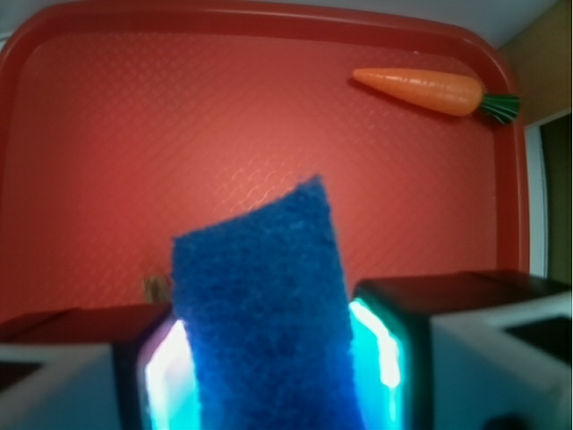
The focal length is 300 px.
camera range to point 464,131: 0.223 m
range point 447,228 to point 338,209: 0.084 m
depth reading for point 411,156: 0.219 m
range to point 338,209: 0.214 m
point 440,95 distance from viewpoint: 0.207 m
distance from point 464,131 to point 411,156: 0.051 m
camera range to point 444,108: 0.213 m
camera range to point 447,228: 0.217 m
